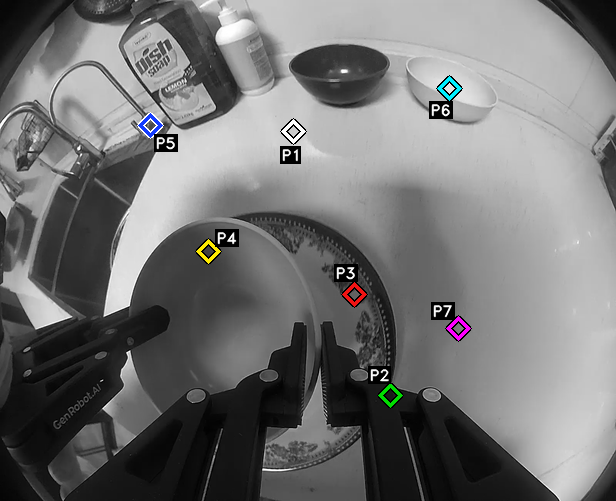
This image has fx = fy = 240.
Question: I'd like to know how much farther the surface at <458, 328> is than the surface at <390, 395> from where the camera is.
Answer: 10.3 centimeters

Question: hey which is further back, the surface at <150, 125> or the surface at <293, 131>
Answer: The surface at <150, 125>

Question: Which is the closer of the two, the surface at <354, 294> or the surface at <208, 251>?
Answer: The surface at <208, 251>

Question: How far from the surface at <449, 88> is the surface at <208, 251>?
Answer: 37.5 centimeters

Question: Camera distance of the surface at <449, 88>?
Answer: 22.9 centimeters

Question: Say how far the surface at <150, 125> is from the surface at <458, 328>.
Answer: 52.9 centimeters

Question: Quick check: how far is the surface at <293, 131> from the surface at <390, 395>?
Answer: 28.0 centimeters

